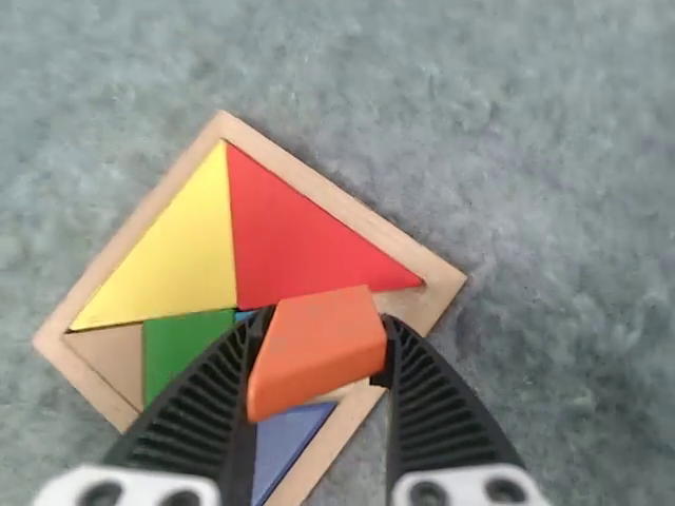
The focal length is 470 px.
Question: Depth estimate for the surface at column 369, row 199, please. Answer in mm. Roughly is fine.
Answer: Around 187 mm

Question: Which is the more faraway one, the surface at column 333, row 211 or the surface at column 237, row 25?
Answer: The surface at column 237, row 25

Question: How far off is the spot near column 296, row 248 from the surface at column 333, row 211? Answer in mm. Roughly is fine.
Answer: Around 20 mm

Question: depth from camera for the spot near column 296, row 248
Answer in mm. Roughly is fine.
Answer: Around 177 mm

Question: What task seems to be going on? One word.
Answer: Puzzle

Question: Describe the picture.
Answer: A gripper with black ribbed fingers holds an orange block over a wooden tray of colourful tangram pieces on a mottled grey-green surface.

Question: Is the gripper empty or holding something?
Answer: Holding something

